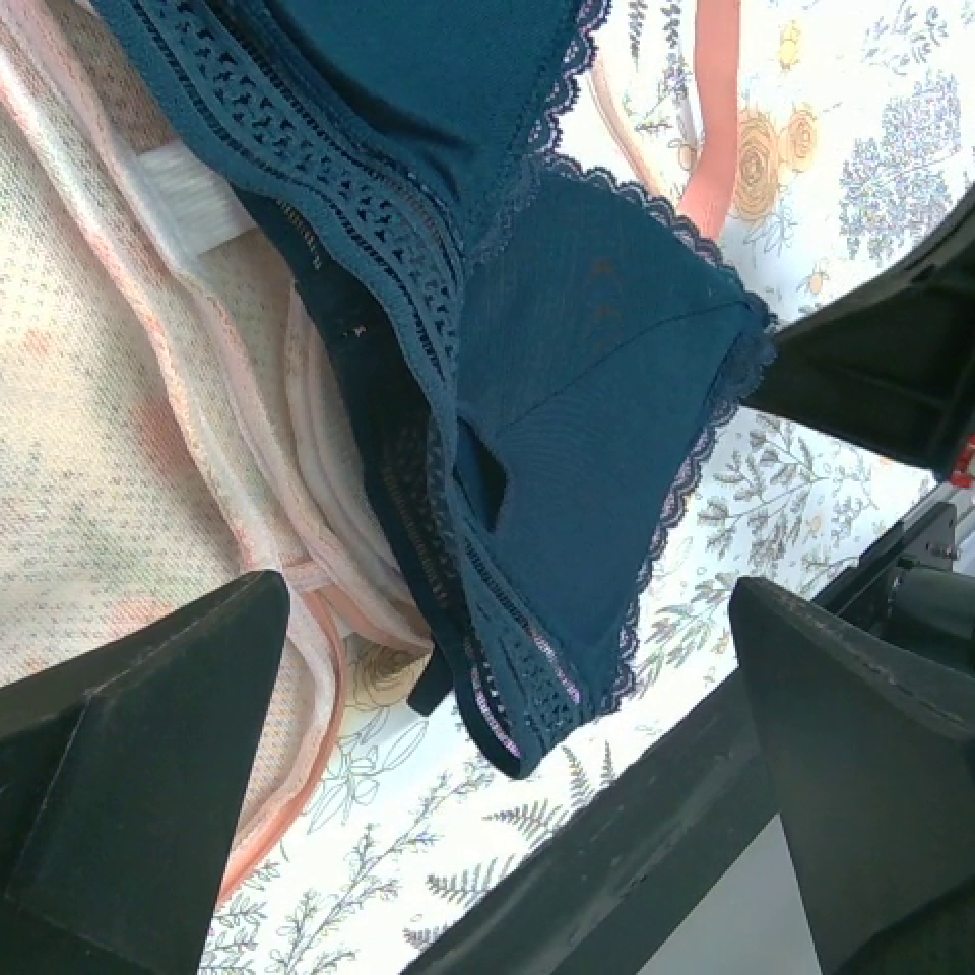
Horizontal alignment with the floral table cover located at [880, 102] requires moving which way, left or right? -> Right
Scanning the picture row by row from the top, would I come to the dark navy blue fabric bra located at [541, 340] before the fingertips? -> Yes
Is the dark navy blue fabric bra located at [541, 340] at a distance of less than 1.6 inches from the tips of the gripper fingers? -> No
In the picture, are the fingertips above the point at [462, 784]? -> Yes
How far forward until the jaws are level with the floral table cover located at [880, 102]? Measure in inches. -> 12.8 inches
